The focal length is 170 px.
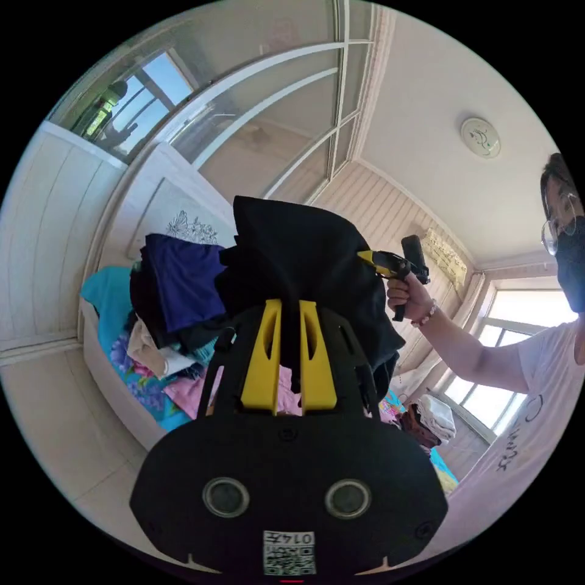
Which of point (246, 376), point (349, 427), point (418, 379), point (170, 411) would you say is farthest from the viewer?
point (418, 379)

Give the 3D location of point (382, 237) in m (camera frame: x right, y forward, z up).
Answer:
(1.336, 2.356, 0.936)

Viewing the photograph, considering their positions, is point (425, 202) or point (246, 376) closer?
point (246, 376)

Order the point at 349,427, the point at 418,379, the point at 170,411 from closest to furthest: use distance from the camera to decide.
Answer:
1. the point at 349,427
2. the point at 170,411
3. the point at 418,379

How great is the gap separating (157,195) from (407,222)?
10.374 ft

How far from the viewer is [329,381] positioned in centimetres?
6.8

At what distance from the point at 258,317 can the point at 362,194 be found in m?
3.105

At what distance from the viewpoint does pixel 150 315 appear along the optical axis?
0.936ft

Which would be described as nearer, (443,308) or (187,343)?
(187,343)

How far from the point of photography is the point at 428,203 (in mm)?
2167

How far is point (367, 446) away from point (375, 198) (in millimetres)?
3179

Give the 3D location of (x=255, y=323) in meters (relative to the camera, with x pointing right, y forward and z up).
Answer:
(-0.023, 0.095, -0.014)

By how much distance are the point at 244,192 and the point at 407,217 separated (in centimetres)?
260.9

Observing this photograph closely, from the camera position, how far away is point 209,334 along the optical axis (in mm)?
405

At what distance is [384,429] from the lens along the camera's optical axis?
0.045 metres

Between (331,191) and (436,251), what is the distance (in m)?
1.969

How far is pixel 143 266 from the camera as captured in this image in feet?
0.997

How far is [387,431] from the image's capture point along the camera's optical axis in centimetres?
4.4

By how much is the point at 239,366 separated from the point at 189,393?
0.458 metres

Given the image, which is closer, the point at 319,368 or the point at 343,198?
the point at 319,368

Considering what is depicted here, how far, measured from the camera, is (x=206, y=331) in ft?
1.304

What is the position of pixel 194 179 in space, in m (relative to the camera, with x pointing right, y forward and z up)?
(-0.472, 0.604, 0.557)

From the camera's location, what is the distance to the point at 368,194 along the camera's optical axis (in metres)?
2.400
